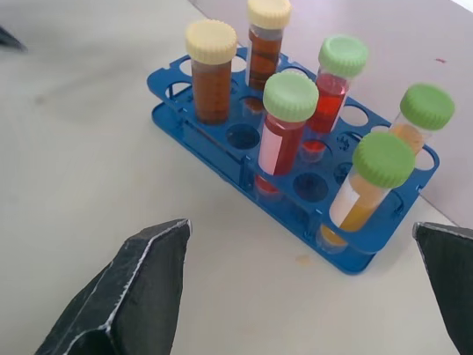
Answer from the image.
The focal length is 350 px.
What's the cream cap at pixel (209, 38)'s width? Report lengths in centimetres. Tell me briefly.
Around 3.2 cm across.
